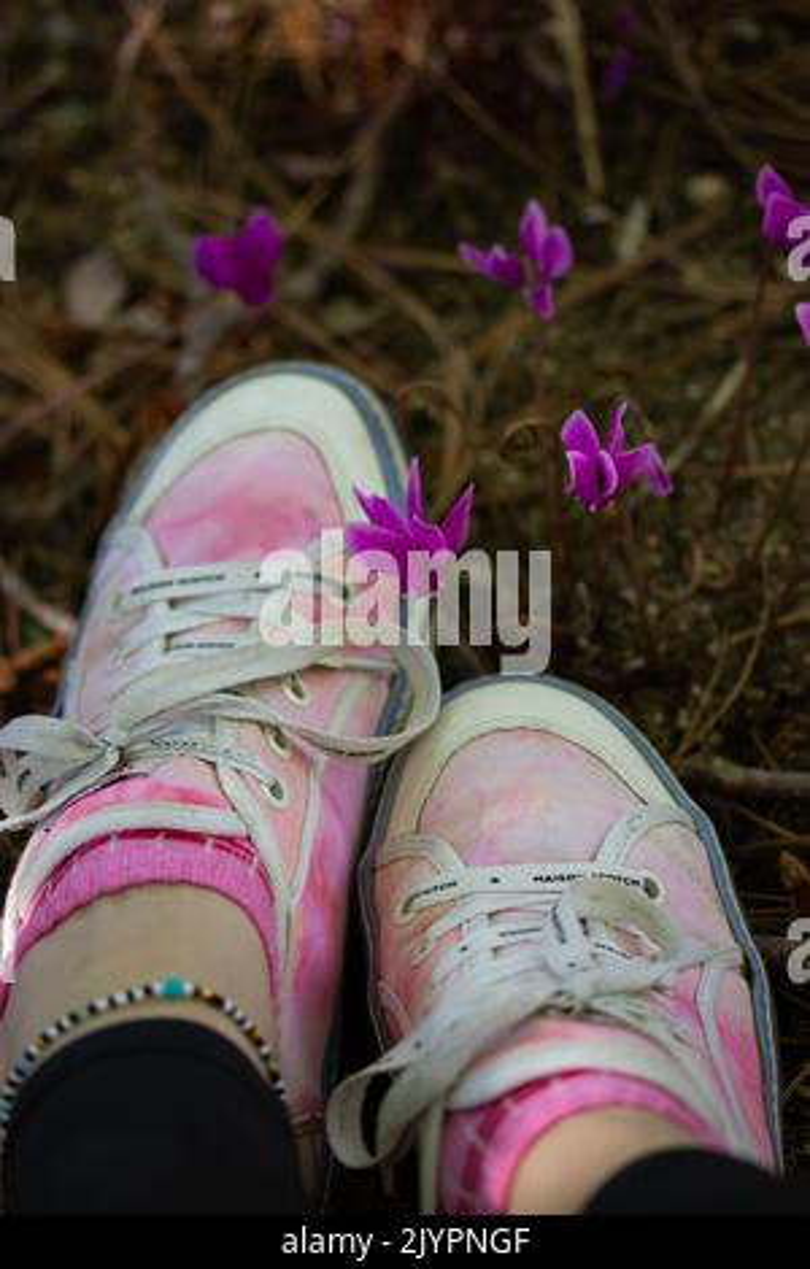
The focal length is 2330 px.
- When you look at this photo, can you tell me which of the two, the pink sock near [527, 1121] or the flower stem near [743, 387], is positioned farther away from the camera that took it? Tell me briefly.
- I think the flower stem.
- Is the pink cyclamen flower near [411, 535]'s width bigger than 0.046 m?
- No.
- What's the depth to the white shoelace near [522, 981], in metres? Tell me briefly.
- Estimated at 0.579 m.
